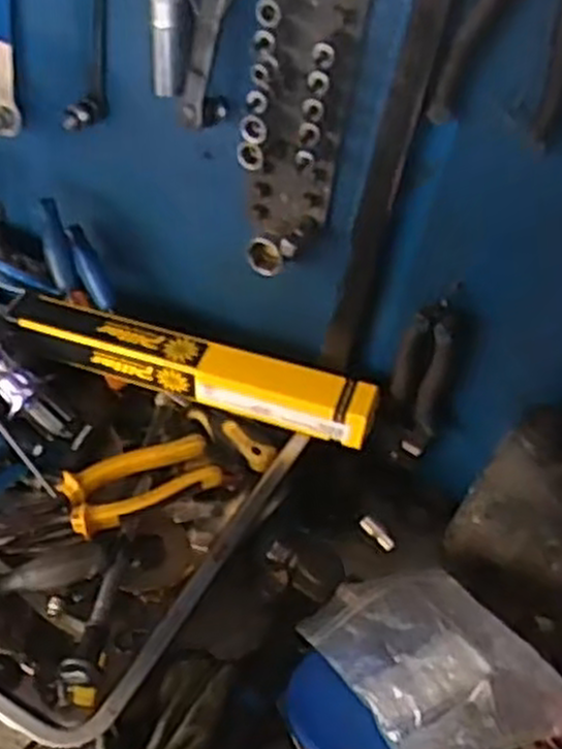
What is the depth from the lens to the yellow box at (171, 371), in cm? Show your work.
Opposite edges: (8, 321), (373, 419)
Actual size parallel to the image plane ≈ 34.5 cm
Size in the image = √((373 − 8)² + (419 − 321)²) = 378 px
Focal length ≈ 830 px
Distance = focal length × actual size ÷ size in the image = 830 × 34.5 ÷ 378 = 75.8 cm
